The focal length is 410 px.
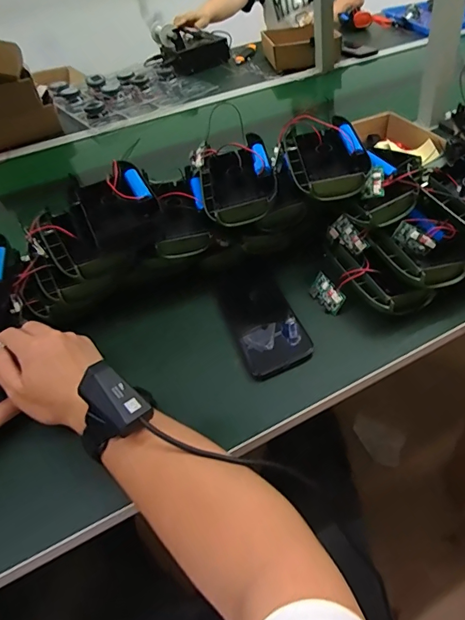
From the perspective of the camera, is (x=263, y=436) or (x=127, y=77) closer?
(x=263, y=436)

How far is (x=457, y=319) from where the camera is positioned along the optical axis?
480 millimetres

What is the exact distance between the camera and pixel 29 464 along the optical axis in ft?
1.525

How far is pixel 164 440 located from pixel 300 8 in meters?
1.616

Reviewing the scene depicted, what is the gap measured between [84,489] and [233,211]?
12.52 inches

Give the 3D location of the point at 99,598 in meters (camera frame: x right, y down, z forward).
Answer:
(-0.140, 0.306, 0.546)

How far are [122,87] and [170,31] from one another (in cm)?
20.9

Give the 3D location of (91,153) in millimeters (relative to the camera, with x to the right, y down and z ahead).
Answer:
(-345, -398, 1012)

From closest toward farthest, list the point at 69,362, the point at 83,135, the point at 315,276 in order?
the point at 69,362 → the point at 315,276 → the point at 83,135

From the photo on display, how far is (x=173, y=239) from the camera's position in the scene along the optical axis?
50.9 cm

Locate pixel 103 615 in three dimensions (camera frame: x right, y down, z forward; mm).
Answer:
(-134, 320, 541)

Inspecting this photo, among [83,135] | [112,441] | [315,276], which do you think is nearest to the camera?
[112,441]

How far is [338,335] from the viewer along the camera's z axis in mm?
498

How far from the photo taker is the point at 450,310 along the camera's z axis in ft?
1.608

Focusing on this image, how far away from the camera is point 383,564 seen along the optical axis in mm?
992

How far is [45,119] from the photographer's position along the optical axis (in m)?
1.012

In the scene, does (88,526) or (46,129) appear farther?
(46,129)

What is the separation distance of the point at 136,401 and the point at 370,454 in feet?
2.995

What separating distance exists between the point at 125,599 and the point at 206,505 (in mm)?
269

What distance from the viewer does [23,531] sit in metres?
0.432

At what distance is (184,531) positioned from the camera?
35.8cm

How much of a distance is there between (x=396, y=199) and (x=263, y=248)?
0.627 ft

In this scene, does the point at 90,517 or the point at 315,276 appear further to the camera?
the point at 315,276
